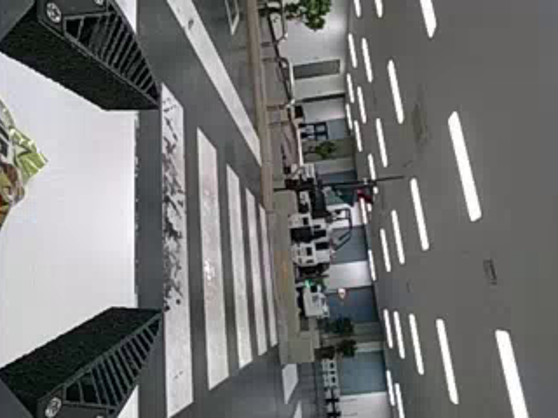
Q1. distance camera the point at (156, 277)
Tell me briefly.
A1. 2.35 m from the camera.

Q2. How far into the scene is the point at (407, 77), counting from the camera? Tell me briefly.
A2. The camera is 6.20 m from the point at (407, 77).

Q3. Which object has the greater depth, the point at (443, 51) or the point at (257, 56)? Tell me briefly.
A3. The point at (257, 56) is further away.

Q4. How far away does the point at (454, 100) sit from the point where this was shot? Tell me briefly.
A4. It's 4.28 m away.

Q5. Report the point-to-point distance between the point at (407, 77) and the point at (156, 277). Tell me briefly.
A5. That's roughly 5.49 m.

